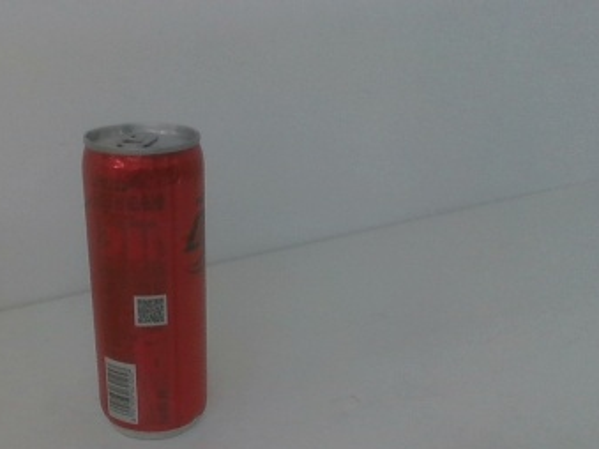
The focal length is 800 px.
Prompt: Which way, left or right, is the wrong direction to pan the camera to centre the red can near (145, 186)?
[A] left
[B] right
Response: B

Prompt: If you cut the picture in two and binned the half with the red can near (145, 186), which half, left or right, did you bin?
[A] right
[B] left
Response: B

